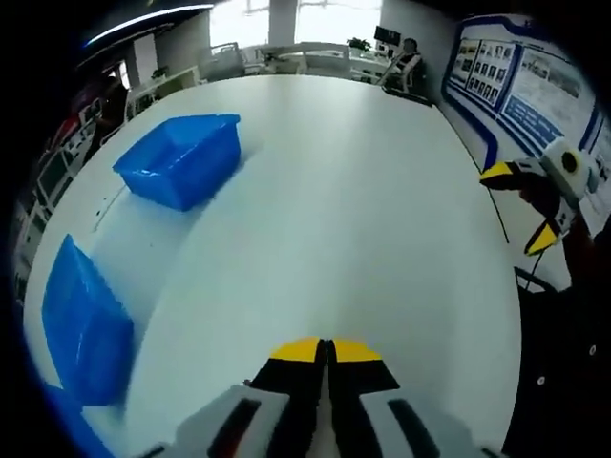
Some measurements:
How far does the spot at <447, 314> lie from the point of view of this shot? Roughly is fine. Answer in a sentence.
The camera's distance to the spot at <447, 314> comes out to 0.14 m.
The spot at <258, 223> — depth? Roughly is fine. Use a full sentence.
From the viewpoint of this photo, the spot at <258, 223> is 0.17 m away.
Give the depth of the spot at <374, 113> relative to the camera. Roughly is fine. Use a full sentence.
The range from the camera to the spot at <374, 113> is 0.33 m.
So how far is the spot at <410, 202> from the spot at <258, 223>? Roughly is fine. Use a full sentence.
Measured in 3D, the distance from the spot at <410, 202> to the spot at <258, 223> is 0.16 m.
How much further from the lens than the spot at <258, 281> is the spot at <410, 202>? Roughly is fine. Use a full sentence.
Taking the spot at <258, 281> as the reference, the spot at <410, 202> is farther away by 0.06 m.
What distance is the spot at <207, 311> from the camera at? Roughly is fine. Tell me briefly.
The spot at <207, 311> is at a depth of 0.13 m.
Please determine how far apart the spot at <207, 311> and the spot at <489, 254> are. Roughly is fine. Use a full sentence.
Measured point to point, the spot at <207, 311> and the spot at <489, 254> are 0.29 m apart.
